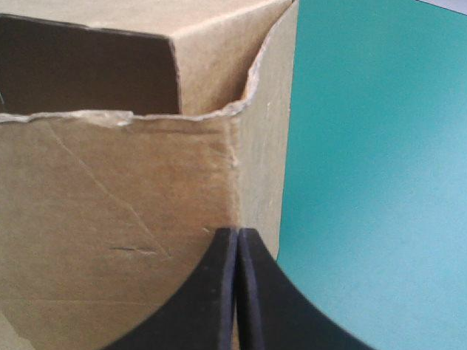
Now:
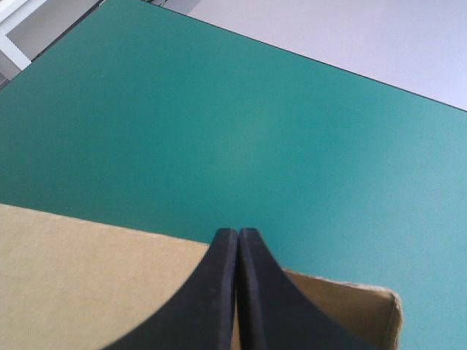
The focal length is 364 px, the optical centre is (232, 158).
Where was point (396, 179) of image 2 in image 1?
[453, 87]
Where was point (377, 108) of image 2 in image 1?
[435, 27]
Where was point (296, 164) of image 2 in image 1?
[339, 66]
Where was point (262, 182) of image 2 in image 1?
[298, 78]
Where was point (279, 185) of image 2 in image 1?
[317, 83]
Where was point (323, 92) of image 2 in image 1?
[375, 9]
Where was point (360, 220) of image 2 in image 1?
[409, 120]
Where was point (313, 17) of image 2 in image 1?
out of view
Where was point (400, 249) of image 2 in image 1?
[455, 149]
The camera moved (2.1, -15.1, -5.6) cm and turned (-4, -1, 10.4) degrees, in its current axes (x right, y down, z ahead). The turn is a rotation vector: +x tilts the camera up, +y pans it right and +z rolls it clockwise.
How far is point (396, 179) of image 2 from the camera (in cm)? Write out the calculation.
In image 1: (453, 87)
Lens distortion: small
Corrected for the turn = (453, 87) rotated by (4, 1, -10.4) degrees = (447, 19)
Parallax in y = 19 - 179 = -160 px
Pixels from centre = 19 - 158 = -139 px
Depth = (focal length * move down - pixels from centre * move ahead) / parallax = (364 * (-15.1) - (-139) * (-5.6)) / (-160) = (-5496.4 - 778.4) / (-160) = -6274.8 / (-160) = 39.2 cm
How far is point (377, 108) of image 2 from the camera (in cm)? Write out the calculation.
In image 1: (435, 27)
Lens distortion: small
Corrected for the turn = (435, 27) rotated by (4, 1, -10.4) degrees = (419, -41)
Parallax in y = -41 - 108 = -149 px
Pixels from centre = -41 - 158 = -199 px
Depth = (focal length * move down - pixels from centre * move ahead) / parallax = (364 * (-15.1) - (-199) * (-5.6)) / (-149) = (-5496.4 - 1114.4) / (-149) = -6610.8 / (-149) = 44.4 cm
